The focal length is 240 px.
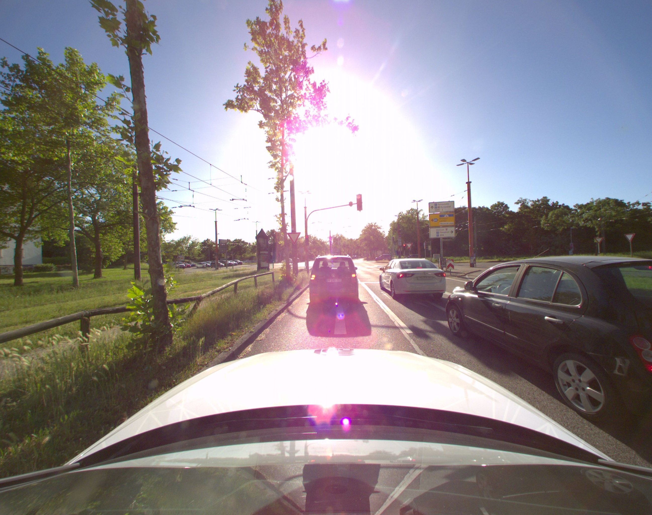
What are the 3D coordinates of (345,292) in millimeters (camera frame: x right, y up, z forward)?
(504, -1197, 8022)

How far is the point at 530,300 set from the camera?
9.75ft

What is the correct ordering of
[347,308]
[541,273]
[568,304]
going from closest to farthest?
[568,304]
[541,273]
[347,308]

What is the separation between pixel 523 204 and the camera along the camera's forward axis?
6220 centimetres

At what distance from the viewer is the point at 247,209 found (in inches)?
870

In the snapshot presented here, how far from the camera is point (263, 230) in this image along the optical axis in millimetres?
30771

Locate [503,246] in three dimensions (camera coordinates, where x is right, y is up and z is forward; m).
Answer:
(43.97, 2.36, 61.95)

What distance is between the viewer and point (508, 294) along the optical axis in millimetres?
3328

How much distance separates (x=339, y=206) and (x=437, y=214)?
1012 centimetres

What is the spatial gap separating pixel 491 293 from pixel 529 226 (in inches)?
2971

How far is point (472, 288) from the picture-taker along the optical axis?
4331mm

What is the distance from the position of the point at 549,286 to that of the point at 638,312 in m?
0.80

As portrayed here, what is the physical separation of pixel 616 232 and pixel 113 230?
87621mm

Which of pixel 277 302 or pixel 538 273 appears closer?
pixel 538 273

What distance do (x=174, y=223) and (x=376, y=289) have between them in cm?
3019

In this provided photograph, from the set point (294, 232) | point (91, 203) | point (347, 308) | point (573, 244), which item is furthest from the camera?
point (573, 244)

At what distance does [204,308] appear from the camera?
5.20 m

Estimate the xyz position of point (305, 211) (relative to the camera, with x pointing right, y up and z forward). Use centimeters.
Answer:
(-414, 734, 4029)

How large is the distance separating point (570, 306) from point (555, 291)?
0.70 metres

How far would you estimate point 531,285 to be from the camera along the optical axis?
3.25 m

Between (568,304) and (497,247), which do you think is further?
(497,247)

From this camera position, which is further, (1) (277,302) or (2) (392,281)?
(2) (392,281)

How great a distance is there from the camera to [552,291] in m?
3.12
